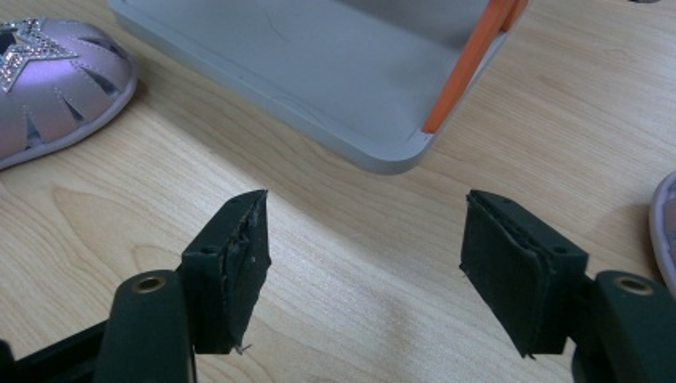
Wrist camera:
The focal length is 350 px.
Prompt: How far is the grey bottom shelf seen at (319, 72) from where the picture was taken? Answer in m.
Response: Approximately 0.205 meters.

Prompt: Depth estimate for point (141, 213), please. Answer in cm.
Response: Approximately 16.5 centimeters.

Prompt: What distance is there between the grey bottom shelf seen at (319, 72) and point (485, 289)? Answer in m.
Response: Roughly 0.158 meters in a straight line.

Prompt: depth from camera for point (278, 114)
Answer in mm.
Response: I'd say 195 millimeters.

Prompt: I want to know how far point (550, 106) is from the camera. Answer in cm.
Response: Depth: 21.1 centimeters.

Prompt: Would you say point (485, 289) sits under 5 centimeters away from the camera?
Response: No

